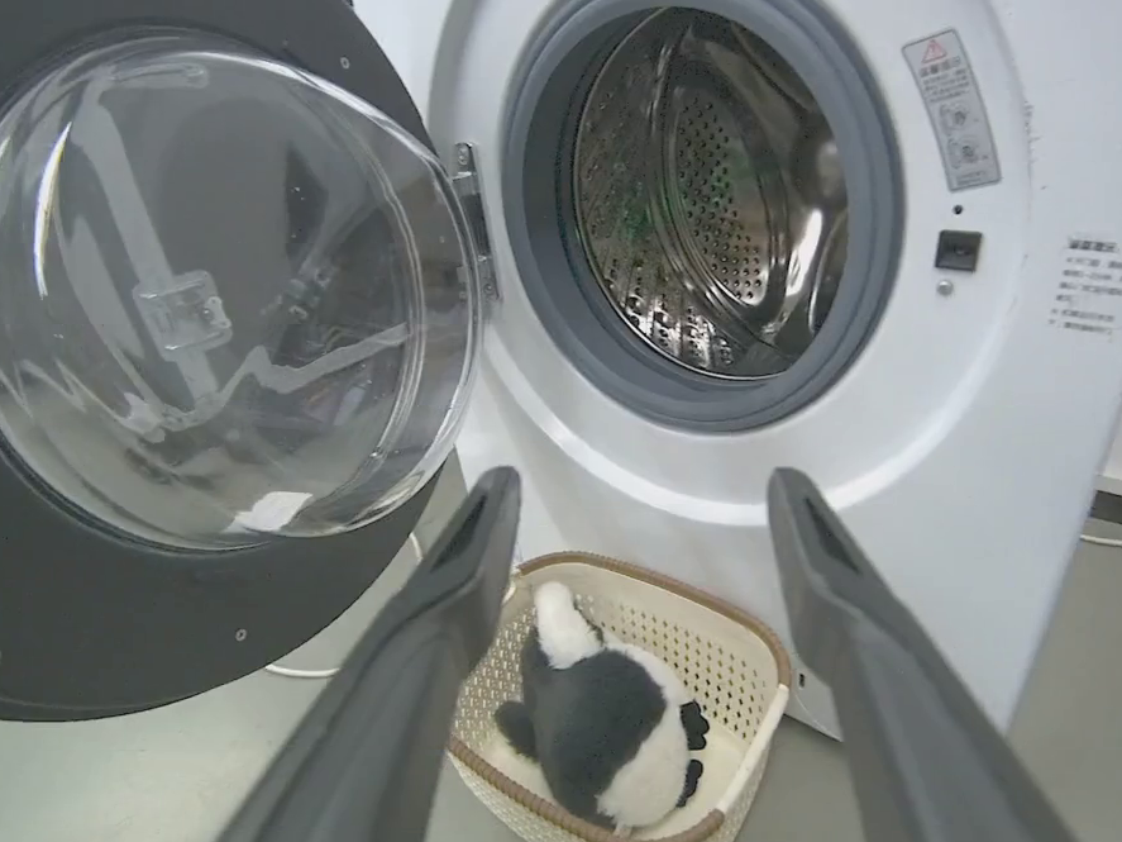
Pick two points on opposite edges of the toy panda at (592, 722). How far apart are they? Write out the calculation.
True size ≈ 20.3 cm
Endpoints: (519, 665), (690, 798)
Size in pixels = √((690 − 519)² + (798 − 665)²) = 217 px
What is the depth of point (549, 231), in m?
0.567
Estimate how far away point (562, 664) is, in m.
0.578
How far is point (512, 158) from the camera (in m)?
0.523
